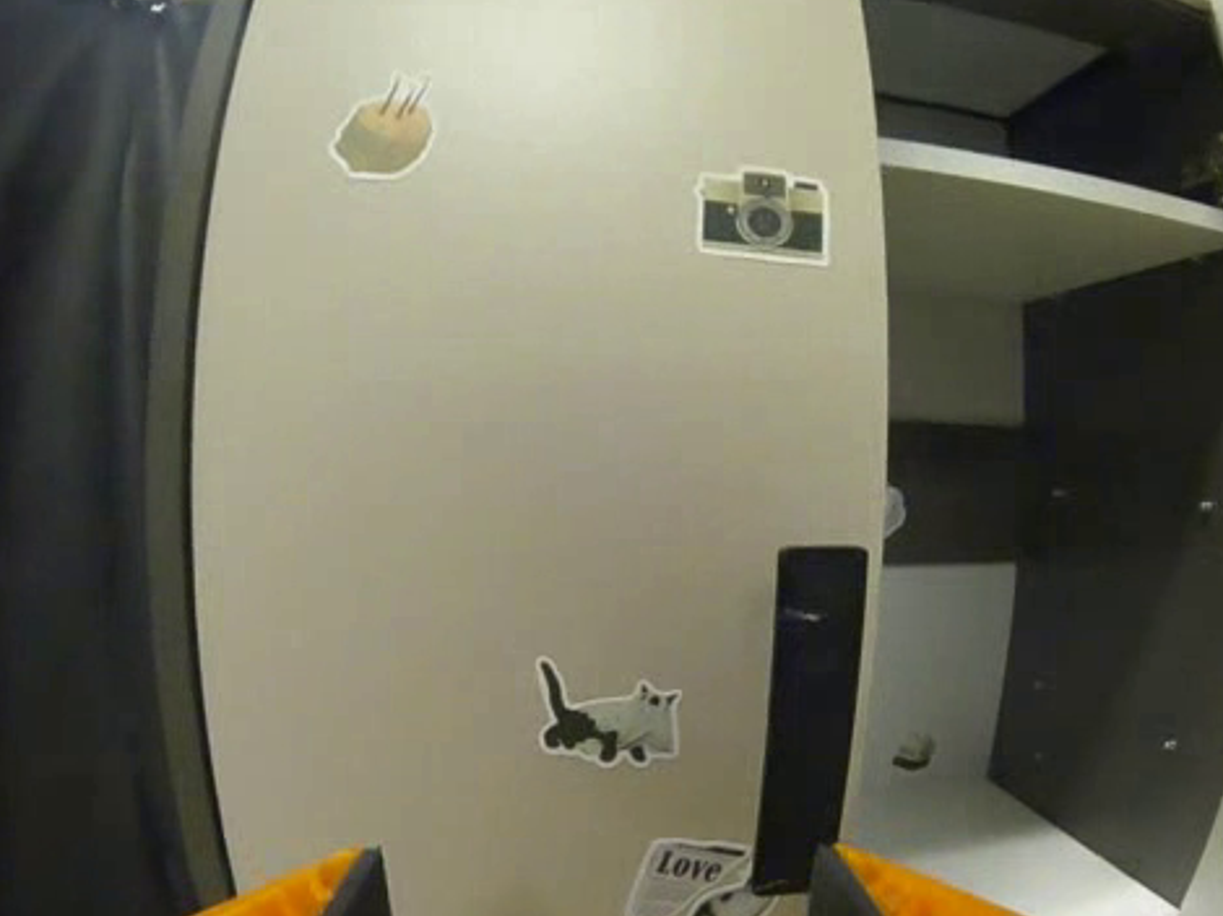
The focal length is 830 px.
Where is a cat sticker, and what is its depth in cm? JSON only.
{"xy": [607, 716], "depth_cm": 28.3}
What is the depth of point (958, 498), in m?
0.604
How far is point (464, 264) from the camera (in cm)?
26.9
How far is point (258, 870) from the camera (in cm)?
27.8
